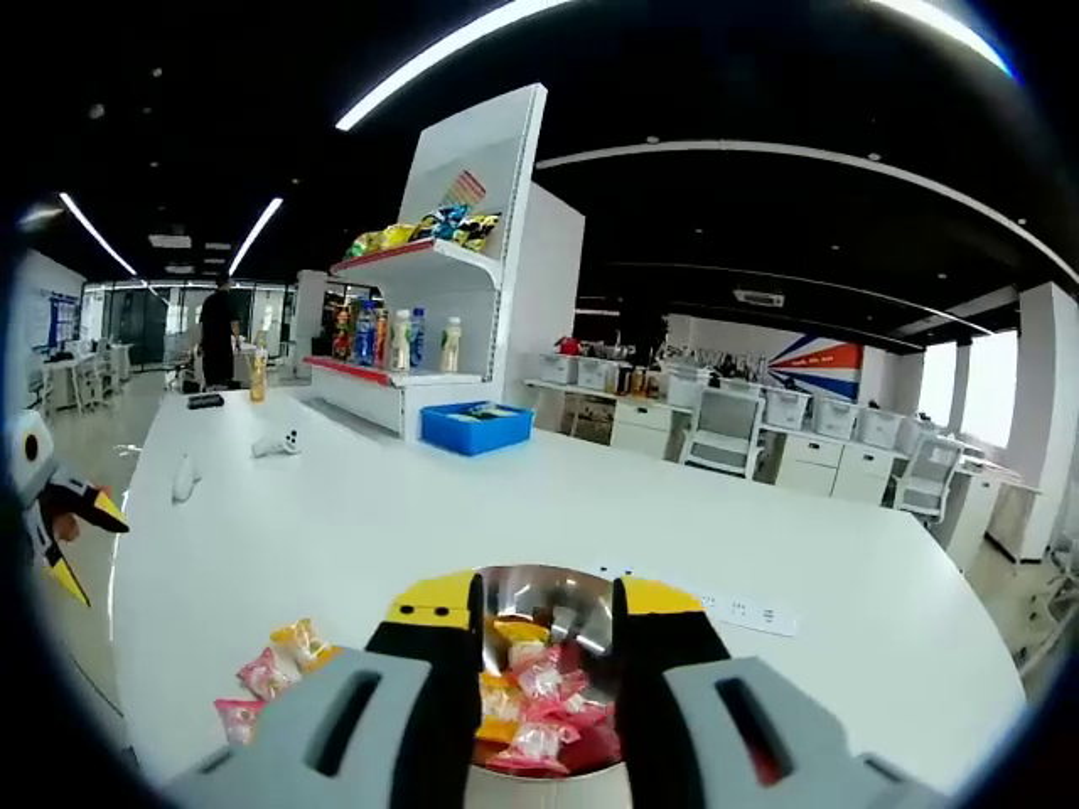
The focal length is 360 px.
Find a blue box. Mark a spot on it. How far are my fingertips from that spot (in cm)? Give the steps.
Where the fingertips would meet: pixel (585, 551), depth: about 12.8 cm
Blue box: pixel (459, 437), depth: about 84.0 cm
Ahead = object depth - fingertip depth = 84.0 - 12.8 = 71.2 cm
Right of the fingertips: about -24.6 cm
Down from the fingertips: about 2.1 cm
Straight-line distance = sqrt(ahead^2 + right^2 + down^2) = sqrt(71.2^2 + (-24.6)^2 + 2.1^2) = 75.4 cm
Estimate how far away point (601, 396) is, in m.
2.53
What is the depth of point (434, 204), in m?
1.23
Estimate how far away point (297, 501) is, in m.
0.46
